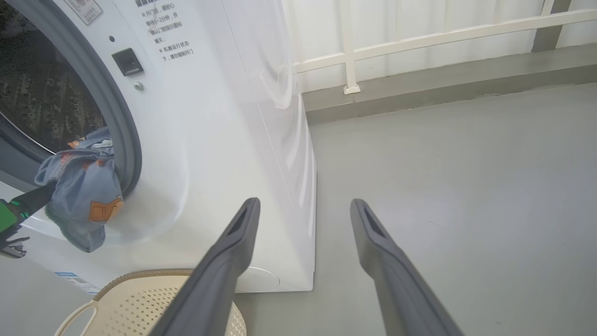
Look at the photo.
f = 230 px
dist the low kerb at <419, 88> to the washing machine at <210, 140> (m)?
1.01 m
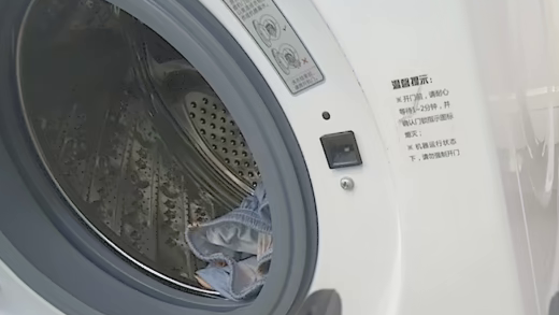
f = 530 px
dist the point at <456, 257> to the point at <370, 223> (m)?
0.06 m
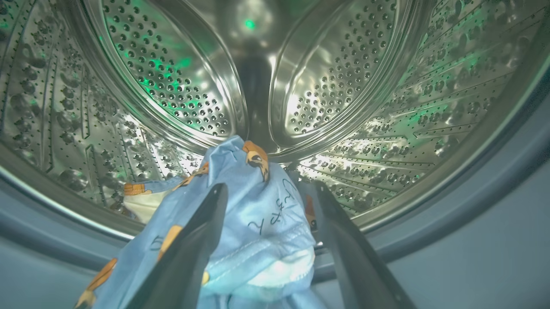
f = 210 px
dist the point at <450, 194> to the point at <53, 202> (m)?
0.27 m
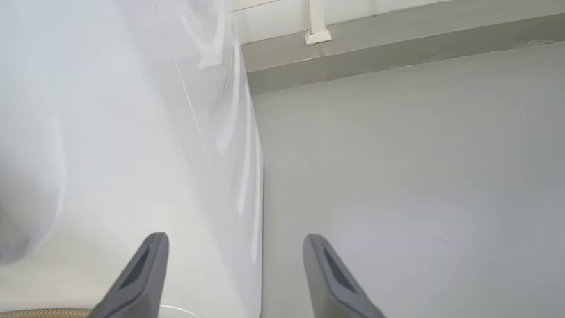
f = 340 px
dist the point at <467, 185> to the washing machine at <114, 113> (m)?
0.62 m
